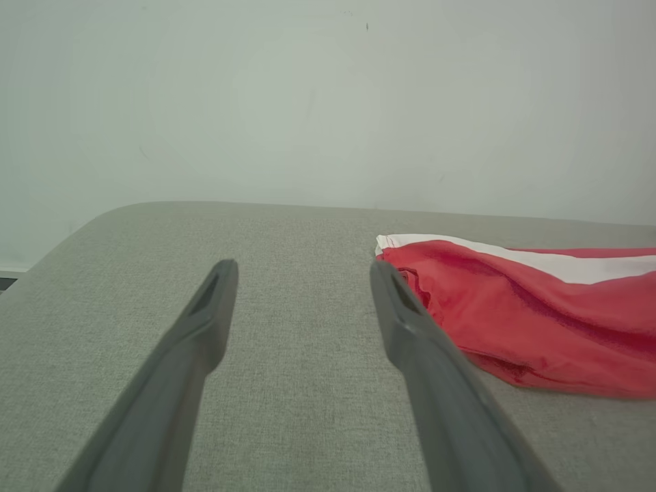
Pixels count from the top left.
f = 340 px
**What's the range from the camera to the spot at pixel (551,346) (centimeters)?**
roughly 25.4 centimeters

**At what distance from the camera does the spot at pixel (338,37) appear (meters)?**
roughly 0.567 meters

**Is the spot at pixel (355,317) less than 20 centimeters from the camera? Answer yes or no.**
no

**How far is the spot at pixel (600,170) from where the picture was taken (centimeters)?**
roughly 71.3 centimeters

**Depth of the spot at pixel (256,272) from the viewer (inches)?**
roughly 13.2 inches

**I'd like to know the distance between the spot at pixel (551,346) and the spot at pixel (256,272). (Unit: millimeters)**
roughly 257 millimeters

